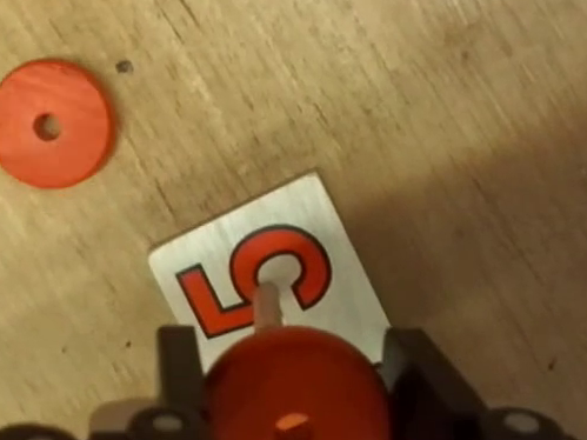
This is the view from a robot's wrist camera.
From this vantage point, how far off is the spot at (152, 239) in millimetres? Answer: 253 millimetres
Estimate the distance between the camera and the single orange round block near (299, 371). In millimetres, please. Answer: 159 millimetres
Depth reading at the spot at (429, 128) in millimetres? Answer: 251 millimetres
